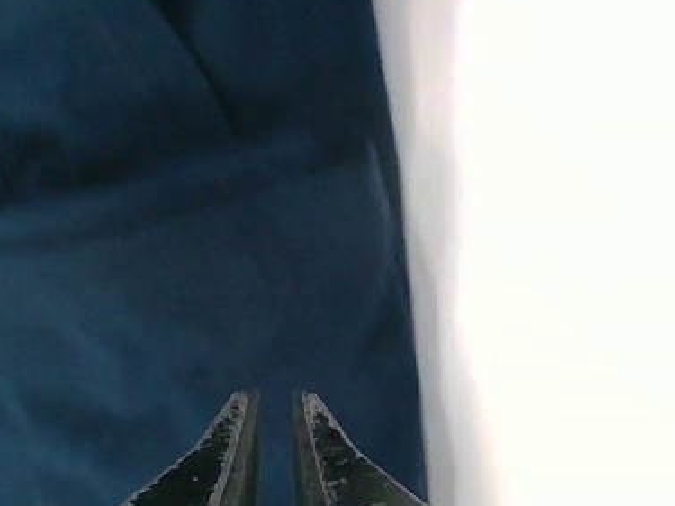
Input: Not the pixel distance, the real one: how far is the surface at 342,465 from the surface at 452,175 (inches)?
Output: The distance is about 5.0 in.
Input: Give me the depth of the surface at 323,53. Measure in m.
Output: Somewhere near 0.206 m.
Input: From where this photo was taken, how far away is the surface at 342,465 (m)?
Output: Somewhere near 0.098 m.
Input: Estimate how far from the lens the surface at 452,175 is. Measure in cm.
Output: Somewhere near 20.8 cm.
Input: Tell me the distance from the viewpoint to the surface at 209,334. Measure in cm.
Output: Around 22.7 cm.
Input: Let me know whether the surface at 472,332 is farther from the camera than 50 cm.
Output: nope
